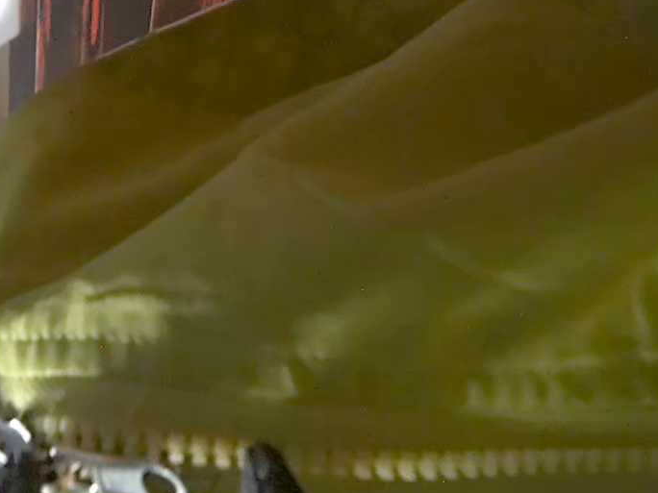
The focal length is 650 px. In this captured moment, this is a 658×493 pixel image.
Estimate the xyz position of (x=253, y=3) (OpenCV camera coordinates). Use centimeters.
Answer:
(-2.2, -7.0, 19.3)

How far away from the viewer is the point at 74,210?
0.135 meters

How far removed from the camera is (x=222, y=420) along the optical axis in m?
0.105

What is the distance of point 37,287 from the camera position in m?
0.117

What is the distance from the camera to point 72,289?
10.9 centimetres

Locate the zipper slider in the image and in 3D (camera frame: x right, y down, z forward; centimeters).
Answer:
[124, 482], at (-3.2, 3.5, 10.5)

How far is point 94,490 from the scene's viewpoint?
10.7 centimetres

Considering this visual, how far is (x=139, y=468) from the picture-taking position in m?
0.103

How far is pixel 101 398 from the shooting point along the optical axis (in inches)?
4.14

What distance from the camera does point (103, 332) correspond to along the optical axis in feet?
0.349

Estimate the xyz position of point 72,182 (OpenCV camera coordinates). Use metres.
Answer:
(-0.059, -0.013, 0.144)
